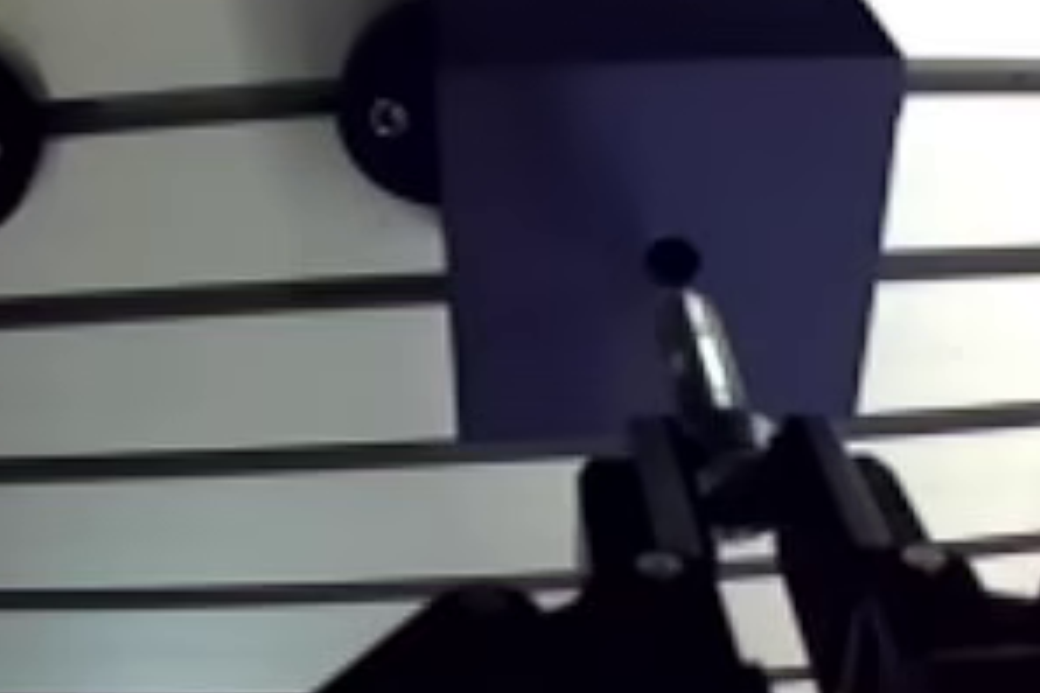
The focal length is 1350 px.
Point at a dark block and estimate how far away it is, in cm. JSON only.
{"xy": [670, 68], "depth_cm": 20.2}
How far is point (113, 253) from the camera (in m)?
0.300
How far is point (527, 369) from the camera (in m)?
0.235
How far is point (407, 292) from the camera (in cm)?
31.4
